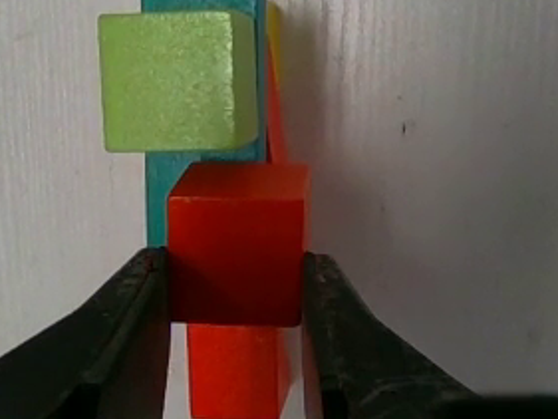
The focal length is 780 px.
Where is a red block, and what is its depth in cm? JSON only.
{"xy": [237, 215], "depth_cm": 14.3}
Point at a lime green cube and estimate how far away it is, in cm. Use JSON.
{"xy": [175, 68], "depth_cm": 14.0}
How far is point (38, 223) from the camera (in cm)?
24.1
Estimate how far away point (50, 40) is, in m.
0.23
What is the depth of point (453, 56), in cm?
21.5
